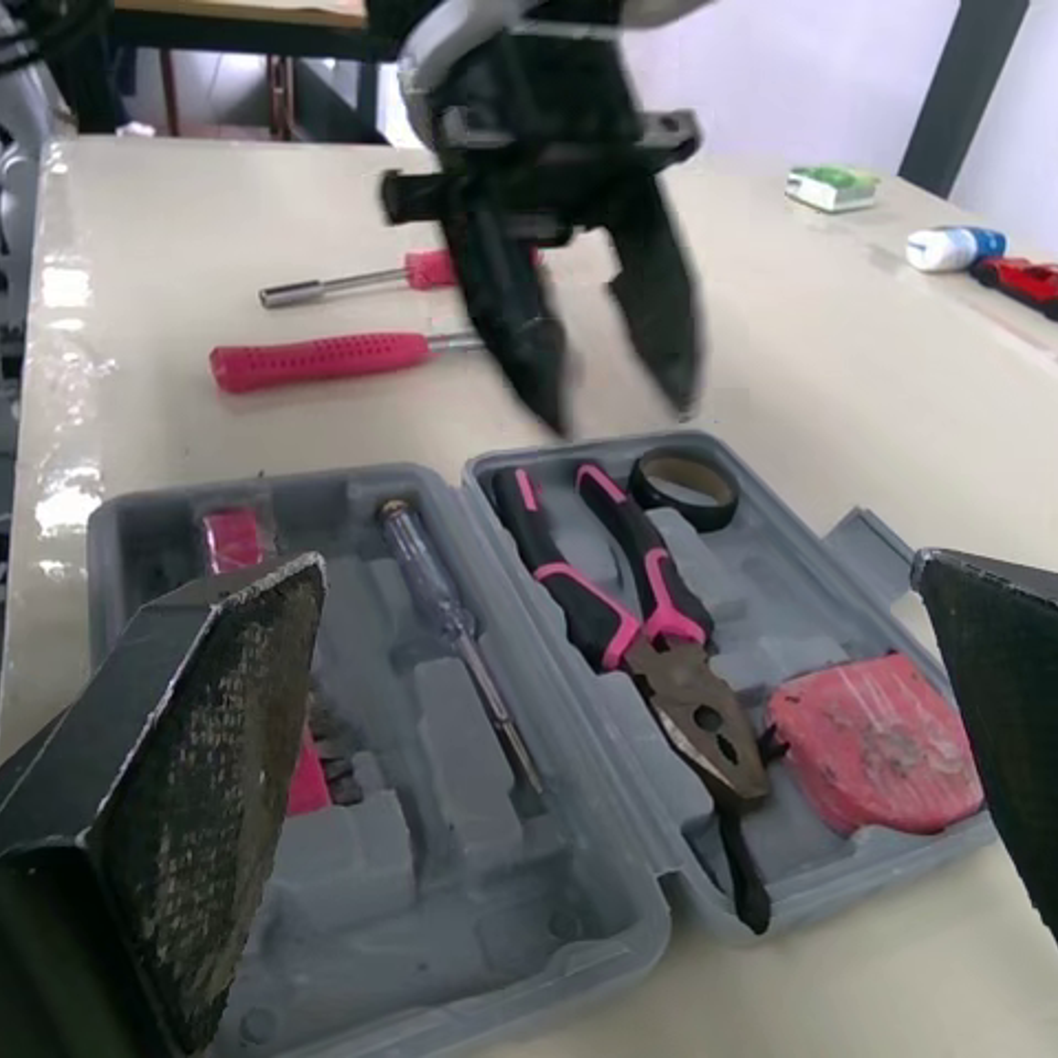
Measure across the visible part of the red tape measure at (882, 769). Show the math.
Physical size ≈ 5.4 cm
Edge pixels: (847, 665), (903, 832)
Size in the image = √((903 − 847)² + (832 − 665)²) = 176 px
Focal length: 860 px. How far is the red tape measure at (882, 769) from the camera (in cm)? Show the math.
Depth = focal length × physical size / size in the image = 860 × 5.4 / 176 = 26.4 cm
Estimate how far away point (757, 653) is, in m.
0.277
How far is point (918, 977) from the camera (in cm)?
21.2
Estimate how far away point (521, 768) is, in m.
0.235
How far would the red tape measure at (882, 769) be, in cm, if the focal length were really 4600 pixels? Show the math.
Depth = focal length × physical size / size in the image = 4600 × 5.4 / 176 = 141.1 cm
